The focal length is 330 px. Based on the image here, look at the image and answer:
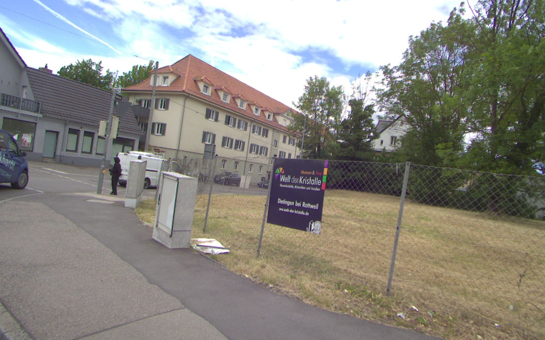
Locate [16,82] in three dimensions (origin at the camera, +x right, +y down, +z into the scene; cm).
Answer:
(-2098, -688, 2717)

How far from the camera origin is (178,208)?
16.7 ft

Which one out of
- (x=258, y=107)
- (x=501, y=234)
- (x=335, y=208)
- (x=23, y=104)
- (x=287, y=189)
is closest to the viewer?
(x=287, y=189)

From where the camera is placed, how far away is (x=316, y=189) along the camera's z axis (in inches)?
178

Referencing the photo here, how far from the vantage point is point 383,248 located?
6.48 m

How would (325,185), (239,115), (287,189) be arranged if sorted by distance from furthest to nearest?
(239,115) → (287,189) → (325,185)

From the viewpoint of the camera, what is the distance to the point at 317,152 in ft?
107

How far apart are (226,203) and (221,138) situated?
3141 cm

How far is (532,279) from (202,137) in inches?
1489

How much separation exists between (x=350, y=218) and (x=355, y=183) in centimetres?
2722

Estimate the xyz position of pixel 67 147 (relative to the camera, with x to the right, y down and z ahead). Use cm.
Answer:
(-1700, -179, 2733)

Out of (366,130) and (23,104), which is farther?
(366,130)

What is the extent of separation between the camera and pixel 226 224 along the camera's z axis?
24.0 feet

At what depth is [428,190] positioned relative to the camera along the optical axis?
25956mm

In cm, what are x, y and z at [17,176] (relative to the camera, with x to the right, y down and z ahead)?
(-879, 22, 1138)

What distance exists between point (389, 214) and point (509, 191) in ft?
28.1

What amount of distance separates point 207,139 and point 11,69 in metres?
20.0

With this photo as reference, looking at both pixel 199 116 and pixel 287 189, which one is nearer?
pixel 287 189

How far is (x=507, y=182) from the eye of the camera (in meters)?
15.7

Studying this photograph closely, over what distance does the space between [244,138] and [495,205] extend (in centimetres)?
3548

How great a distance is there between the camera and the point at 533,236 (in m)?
10.3

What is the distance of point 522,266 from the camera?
242 inches
